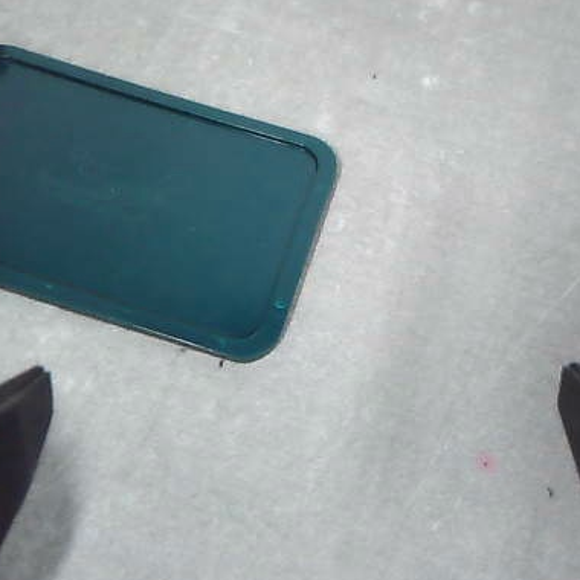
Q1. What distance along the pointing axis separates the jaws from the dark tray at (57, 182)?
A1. 31.9 centimeters.

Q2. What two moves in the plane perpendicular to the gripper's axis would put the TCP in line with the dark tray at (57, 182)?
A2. Left: 16.0 centimeters, down: 6.4 centimeters.

